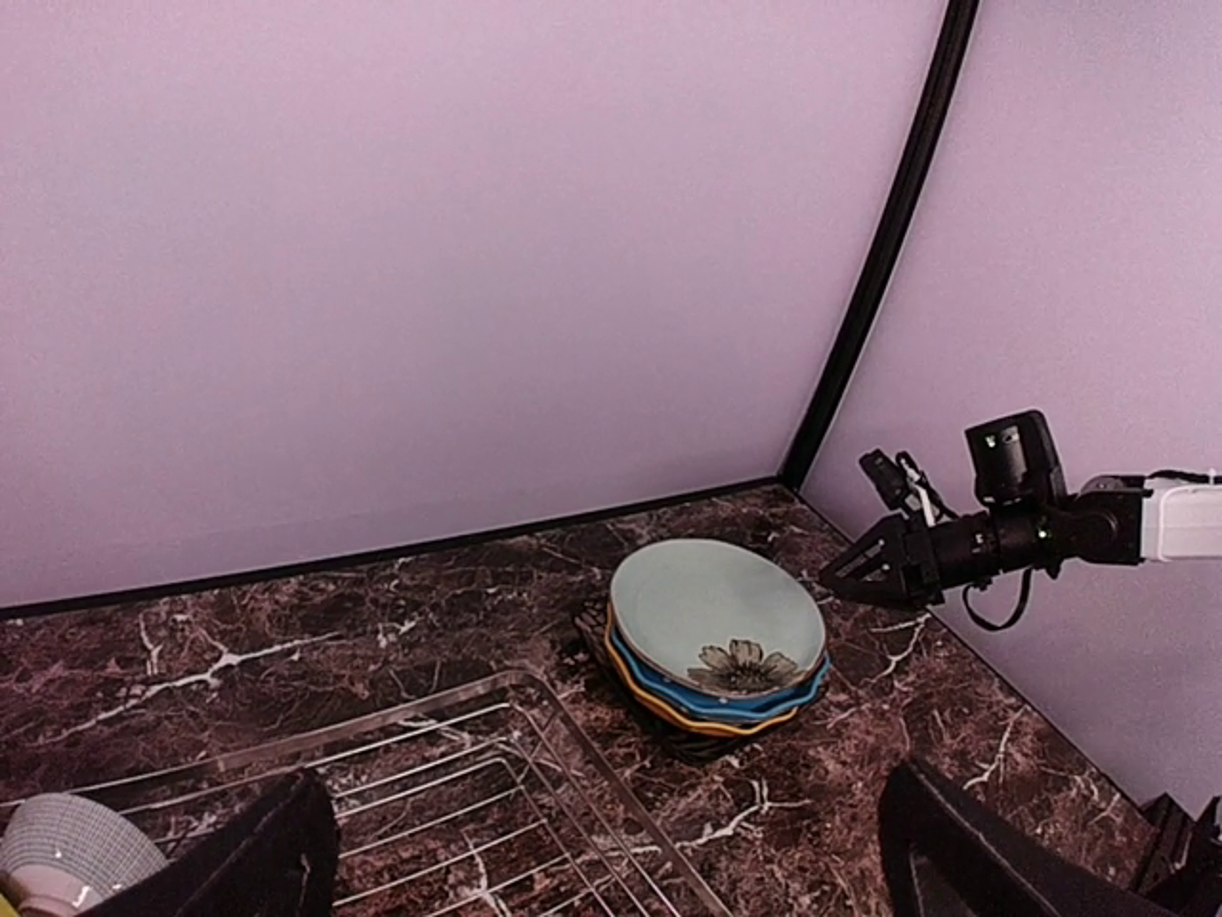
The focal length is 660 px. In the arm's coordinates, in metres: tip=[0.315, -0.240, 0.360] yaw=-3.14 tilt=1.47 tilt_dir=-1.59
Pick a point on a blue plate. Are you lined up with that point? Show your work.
Blue plate: pixel (701, 705)
Where the gripper would land if lowered vertically: below the image
Gap right in the image ≈ 0.143 m
Gap up in the image ≈ 0.268 m
Image right, in the arm's axes = (cos(yaw), sin(yaw)) = (cos(-3.14), sin(-3.14)) = (-1.000, -0.002)
Image up, in the arm's axes = (-sin(yaw), cos(yaw)) = (0.002, -1.000)
Move = gap right * image right + gap up * image up = 0.143 * (-1.000, -0.002) + 0.268 * (0.002, -1.000) = (-0.142, -0.268) m
New position = tip + move = (0.315, -0.240) + (-0.142, -0.268) = (0.173, -0.508) m
Distance to move = sqrt((-0.142)^2 + (-0.268)^2) = 0.303 m
Lined up (within 0.02 m)? 0.303 >= 0.02, so no
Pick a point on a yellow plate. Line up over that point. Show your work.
Yellow plate: pixel (659, 707)
Where the gripper would land if lowered vertically: below the image
Gap right in the image ≈ 0.115 m
Gap up in the image ≈ 0.277 m
Image right, in the arm's axes = (cos(yaw), sin(yaw)) = (cos(-3.14), sin(-3.14)) = (-1.000, -0.002)
Image up, in the arm's axes = (-sin(yaw), cos(yaw)) = (0.002, -1.000)
Move = gap right * image right + gap up * image up = 0.115 * (-1.000, -0.002) + 0.277 * (0.002, -1.000) = (-0.114, -0.277) m
New position = tip + move = (0.315, -0.240) + (-0.114, -0.277) = (0.201, -0.517) m
Distance to move = sqrt((-0.114)^2 + (-0.277)^2) = 0.300 m
Already lined up (within 0.02 m)? 0.300 >= 0.02, so no
